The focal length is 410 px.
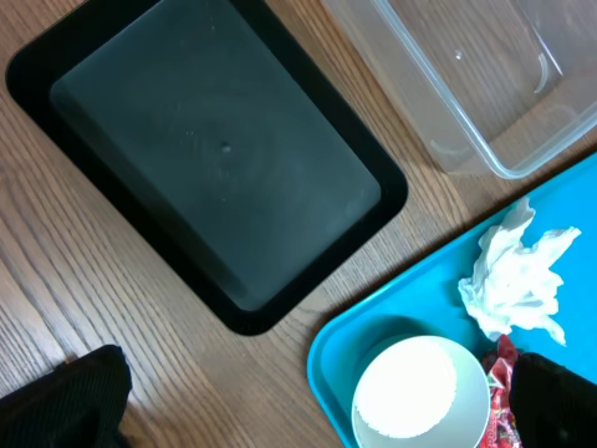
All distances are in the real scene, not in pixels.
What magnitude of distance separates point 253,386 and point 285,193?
6.77 inches

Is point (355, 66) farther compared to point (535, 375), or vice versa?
point (355, 66)

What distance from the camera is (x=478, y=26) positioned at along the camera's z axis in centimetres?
37.2

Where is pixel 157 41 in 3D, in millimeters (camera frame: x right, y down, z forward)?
(-117, -152, 342)

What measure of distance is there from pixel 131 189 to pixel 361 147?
0.199m

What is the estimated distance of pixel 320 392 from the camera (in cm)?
35.5

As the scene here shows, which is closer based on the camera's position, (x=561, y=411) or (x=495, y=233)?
(x=561, y=411)

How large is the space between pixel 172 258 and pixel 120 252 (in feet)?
0.139

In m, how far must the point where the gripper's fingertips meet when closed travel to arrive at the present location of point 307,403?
0.297

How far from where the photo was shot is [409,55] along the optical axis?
26.8 centimetres

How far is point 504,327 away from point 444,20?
0.287 metres

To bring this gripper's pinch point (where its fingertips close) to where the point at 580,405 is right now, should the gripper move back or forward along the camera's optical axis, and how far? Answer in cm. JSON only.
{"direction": "back", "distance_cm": 2.6}

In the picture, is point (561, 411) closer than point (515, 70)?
Yes

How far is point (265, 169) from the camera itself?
1.158 feet

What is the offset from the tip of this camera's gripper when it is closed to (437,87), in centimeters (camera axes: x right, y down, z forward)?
(8.9, -12.6, 17.3)

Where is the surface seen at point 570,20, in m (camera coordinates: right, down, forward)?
(0.240, -0.180, 0.340)

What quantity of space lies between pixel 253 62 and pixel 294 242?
0.158 m

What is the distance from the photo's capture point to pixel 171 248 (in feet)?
1.133

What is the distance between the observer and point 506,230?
13.15 inches

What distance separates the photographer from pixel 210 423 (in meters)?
0.354

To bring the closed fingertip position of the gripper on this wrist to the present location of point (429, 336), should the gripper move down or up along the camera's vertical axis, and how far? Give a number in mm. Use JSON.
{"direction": "down", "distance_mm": 63}

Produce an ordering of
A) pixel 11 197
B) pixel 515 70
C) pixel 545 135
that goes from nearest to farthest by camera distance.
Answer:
1. pixel 545 135
2. pixel 11 197
3. pixel 515 70

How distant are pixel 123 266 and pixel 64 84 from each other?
6.11 inches

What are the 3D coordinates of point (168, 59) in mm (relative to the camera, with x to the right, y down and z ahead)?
(-108, -138, 343)

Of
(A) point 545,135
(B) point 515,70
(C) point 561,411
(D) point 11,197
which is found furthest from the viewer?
(B) point 515,70

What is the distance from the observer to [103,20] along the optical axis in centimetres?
33.7

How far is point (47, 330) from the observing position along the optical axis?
1.108 feet
